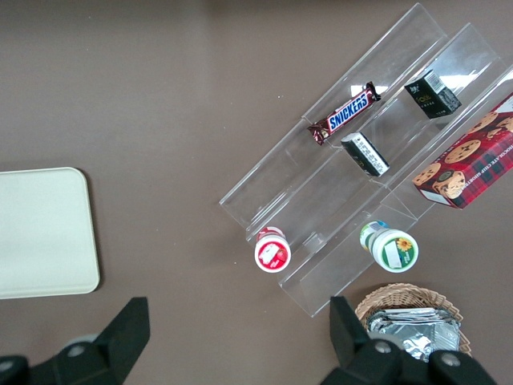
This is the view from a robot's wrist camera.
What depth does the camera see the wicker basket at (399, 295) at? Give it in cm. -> 62 cm
